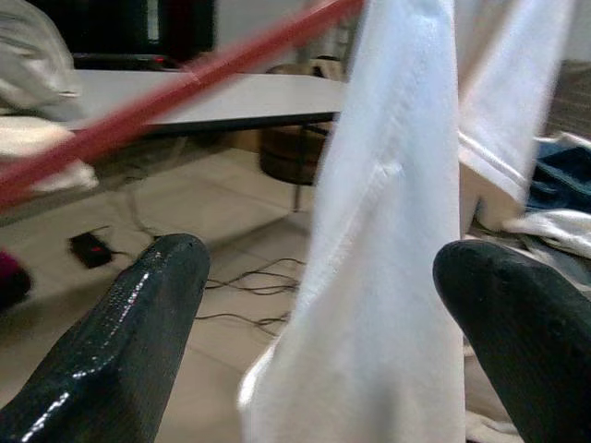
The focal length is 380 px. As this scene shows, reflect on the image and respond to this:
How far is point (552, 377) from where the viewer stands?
0.06 meters

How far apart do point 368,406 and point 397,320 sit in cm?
4.2

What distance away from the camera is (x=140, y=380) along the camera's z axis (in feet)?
0.21

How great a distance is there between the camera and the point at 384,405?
15.4 centimetres

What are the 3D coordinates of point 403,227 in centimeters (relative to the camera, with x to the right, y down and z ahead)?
(4.0, 0.4, 13.9)

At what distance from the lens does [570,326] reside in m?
0.06

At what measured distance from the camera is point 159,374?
0.233ft

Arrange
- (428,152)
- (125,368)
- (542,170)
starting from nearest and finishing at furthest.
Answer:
(125,368), (428,152), (542,170)

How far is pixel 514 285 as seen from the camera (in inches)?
2.89

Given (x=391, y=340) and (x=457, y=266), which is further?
(x=391, y=340)

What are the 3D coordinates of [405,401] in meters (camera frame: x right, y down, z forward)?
(0.045, 0.074, 0.150)

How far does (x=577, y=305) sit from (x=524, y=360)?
0.01 m

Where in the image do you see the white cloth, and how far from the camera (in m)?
[398, 230], 0.140 m

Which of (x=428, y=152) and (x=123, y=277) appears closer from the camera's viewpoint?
(x=123, y=277)

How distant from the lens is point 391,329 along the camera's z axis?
0.15m

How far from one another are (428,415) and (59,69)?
701 mm

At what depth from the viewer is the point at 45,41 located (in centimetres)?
59.3
